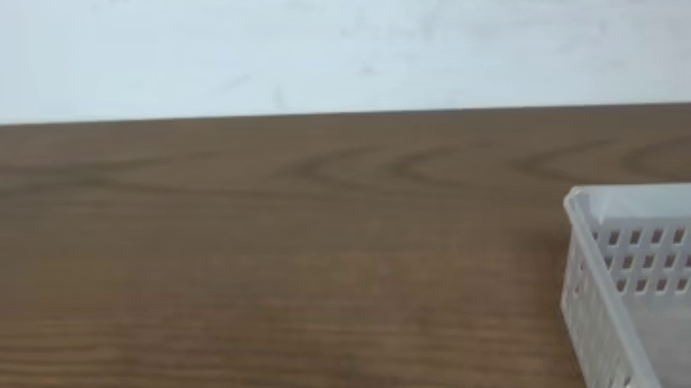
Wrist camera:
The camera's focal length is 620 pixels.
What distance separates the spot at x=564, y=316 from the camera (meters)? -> roughly 0.399 meters
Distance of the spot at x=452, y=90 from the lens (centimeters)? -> roughly 61.8 centimeters
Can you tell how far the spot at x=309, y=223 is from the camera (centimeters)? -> roughly 49.7 centimeters
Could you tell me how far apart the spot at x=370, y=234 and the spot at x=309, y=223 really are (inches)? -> roughly 2.0 inches
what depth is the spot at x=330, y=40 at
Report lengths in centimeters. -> roughly 59.1 centimeters
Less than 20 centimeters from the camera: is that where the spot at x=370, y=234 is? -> no
